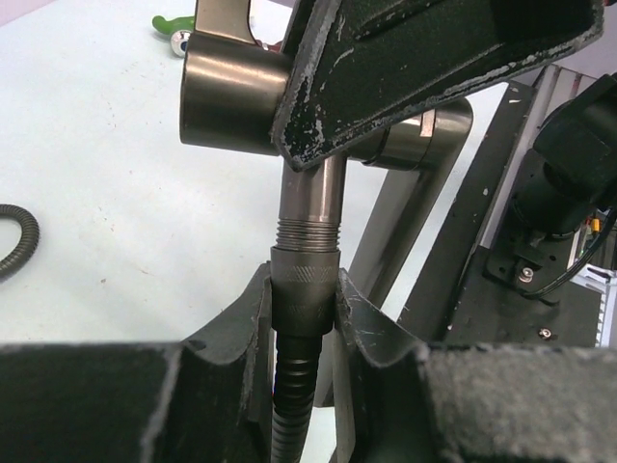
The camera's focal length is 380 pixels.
the spot at pixel x=208, y=372 distance from lens	0.049 meters
depth of the spot at pixel x=548, y=337	0.323 meters
the spot at pixel x=325, y=299 observed depth	0.119 meters
the spot at pixel x=275, y=274 camera range	0.121 meters
